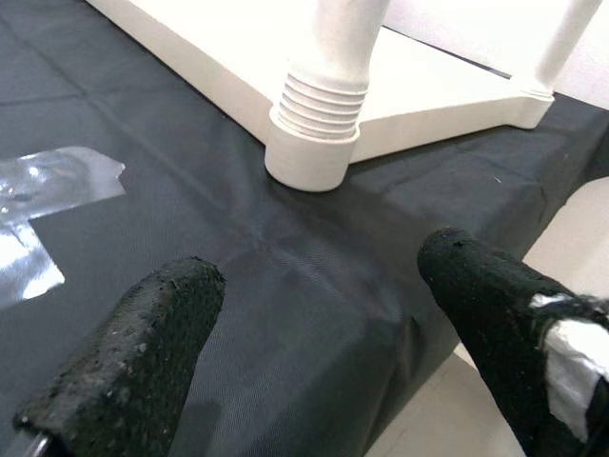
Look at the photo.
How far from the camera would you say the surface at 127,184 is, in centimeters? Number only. 22.0
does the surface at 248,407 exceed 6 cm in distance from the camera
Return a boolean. True
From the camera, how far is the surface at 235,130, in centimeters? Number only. 29.0
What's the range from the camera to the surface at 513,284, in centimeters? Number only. 7.3
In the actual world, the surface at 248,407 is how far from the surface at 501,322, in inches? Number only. 3.9
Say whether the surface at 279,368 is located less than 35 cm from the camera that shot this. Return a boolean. True
